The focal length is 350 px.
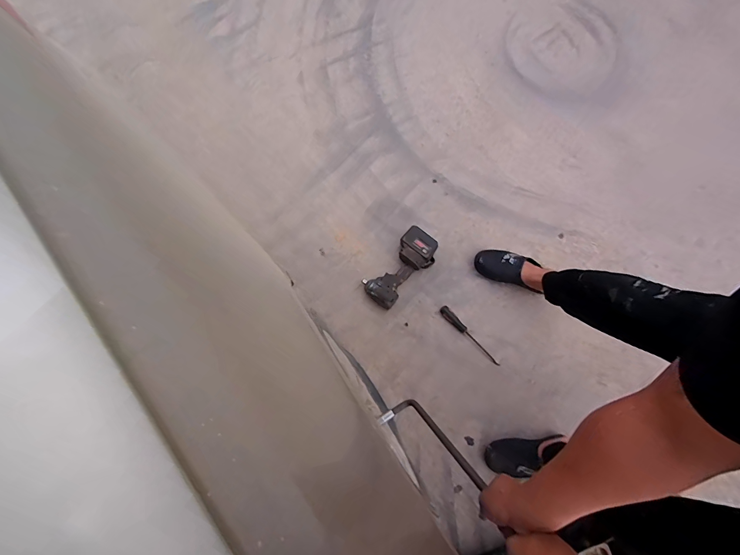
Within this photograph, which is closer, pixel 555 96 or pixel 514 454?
pixel 514 454

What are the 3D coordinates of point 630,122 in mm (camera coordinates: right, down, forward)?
(930, -553, 1246)

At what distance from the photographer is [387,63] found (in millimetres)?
1334

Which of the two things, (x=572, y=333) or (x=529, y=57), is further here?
(x=529, y=57)

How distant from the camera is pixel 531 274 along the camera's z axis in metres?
1.07

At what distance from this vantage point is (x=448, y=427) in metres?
1.08

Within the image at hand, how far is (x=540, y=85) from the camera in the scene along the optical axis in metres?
1.31

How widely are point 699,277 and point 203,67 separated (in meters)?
1.92

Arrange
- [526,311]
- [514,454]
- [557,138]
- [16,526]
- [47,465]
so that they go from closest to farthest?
[16,526], [47,465], [514,454], [526,311], [557,138]

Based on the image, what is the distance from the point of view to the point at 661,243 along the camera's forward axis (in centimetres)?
115.3

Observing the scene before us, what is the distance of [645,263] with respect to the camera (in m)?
1.16

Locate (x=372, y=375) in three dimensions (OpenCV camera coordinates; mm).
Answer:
(9, 310, 1111)

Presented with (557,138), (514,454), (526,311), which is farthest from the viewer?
(557,138)

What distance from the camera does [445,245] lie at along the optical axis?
118.1cm

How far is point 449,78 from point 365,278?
83.1 cm

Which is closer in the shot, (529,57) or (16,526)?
(16,526)

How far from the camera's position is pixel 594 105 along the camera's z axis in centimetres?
127.9

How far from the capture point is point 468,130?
4.223 feet

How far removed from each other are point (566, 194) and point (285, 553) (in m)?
1.31

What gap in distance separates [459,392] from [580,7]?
1471 mm

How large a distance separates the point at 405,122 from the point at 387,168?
206 mm

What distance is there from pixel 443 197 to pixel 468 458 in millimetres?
840

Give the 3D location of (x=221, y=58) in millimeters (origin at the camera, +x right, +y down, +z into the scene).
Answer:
(-565, -833, 1328)
